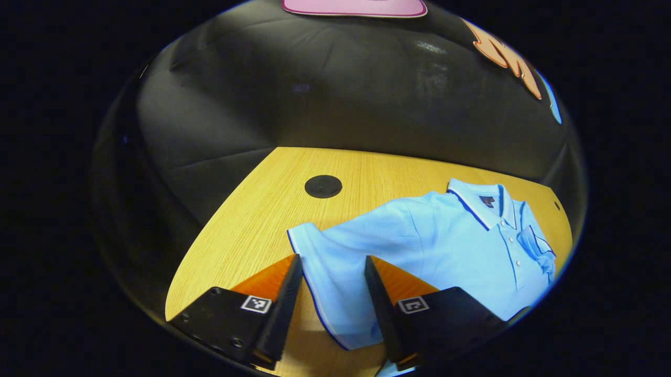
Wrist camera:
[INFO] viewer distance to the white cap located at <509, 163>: Not visible.
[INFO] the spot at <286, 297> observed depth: 8.2 centimeters.
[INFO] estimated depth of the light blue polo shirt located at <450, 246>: 15.0 centimeters.
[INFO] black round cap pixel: <323, 186>
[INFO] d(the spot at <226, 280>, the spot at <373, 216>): 18.1 centimeters.
